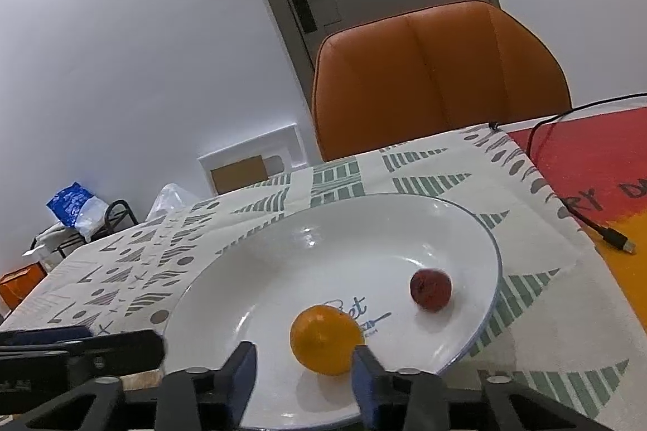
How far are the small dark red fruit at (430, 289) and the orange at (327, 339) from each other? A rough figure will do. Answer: Around 6 centimetres, point to point.
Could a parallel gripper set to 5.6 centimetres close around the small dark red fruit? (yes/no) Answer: yes
